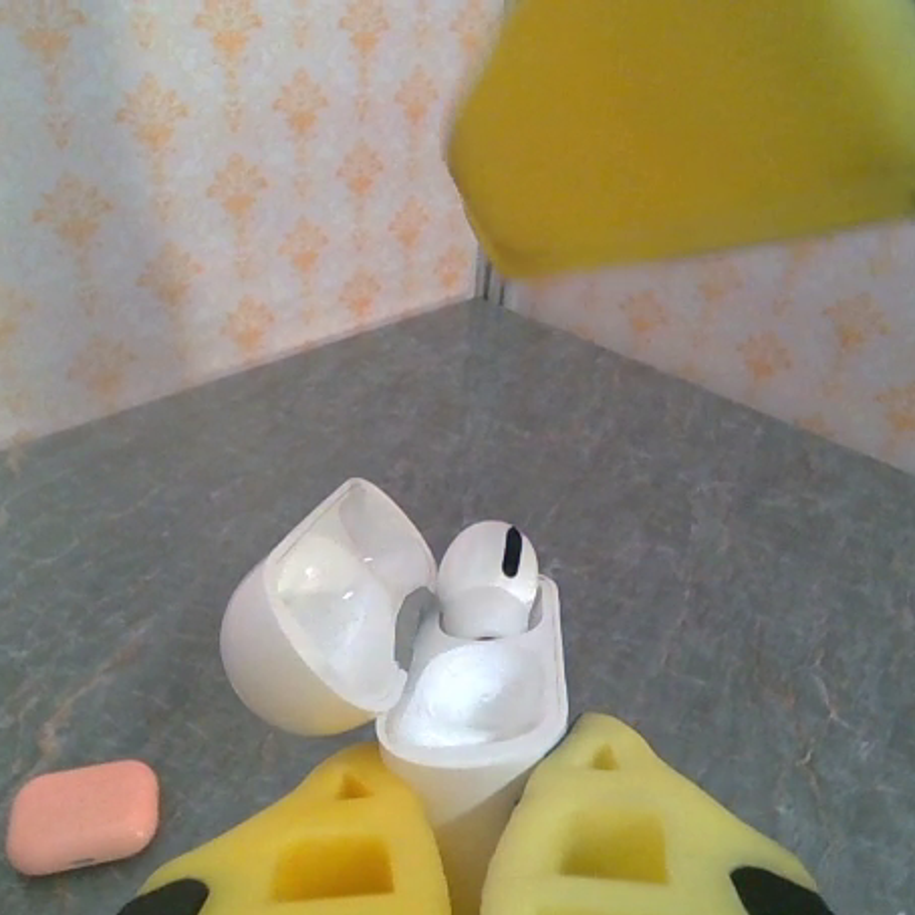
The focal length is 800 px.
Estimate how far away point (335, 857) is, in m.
0.071
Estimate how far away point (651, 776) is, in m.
0.075
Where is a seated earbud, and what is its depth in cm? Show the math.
Position in the image: (486, 579)
Edges: (436, 580), (537, 580)
Apparent size = 537 − 436 = 101 px
Physical size ≈ 1.5 cm
Depth = focal length × physical size ÷ apparent size = 800 × 1.5 ÷ 101 = 11.9 cm
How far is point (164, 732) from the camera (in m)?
0.399
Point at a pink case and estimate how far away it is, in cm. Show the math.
Position in the image: (93, 815)
Edges: (73, 771), (90, 864)
Apparent size = √((90 − 73)² + (864 − 771)²) = 95 px
Physical size ≈ 4.2 cm
Depth = focal length × physical size ÷ apparent size = 800 × 4.2 ÷ 95 = 35.4 cm
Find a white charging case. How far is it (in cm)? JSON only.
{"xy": [474, 714], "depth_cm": 8.9}
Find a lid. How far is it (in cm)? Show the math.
Position in the image: (307, 625)
Edges: (270, 554), (402, 685)
Apparent size = √((402 − 270)² + (685 − 554)²) = 186 px
Physical size ≈ 2.1 cm
Depth = focal length × physical size ÷ apparent size = 800 × 2.1 ÷ 186 = 9.0 cm
